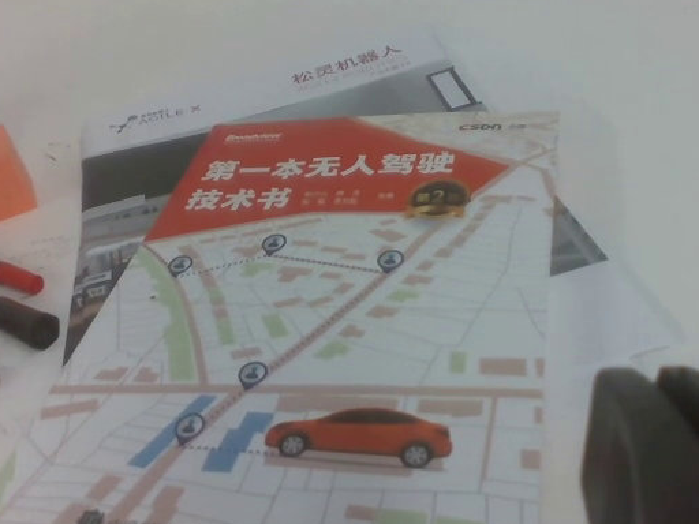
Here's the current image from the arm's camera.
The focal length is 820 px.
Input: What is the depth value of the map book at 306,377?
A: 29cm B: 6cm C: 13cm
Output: A: 29cm
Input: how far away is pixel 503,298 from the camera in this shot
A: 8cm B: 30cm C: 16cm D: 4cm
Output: B: 30cm
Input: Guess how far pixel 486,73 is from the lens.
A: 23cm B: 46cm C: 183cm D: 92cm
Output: B: 46cm
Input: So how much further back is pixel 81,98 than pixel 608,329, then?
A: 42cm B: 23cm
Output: B: 23cm
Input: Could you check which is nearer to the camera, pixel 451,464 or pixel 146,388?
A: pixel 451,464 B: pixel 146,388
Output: A: pixel 451,464
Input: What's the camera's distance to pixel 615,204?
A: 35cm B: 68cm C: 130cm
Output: A: 35cm
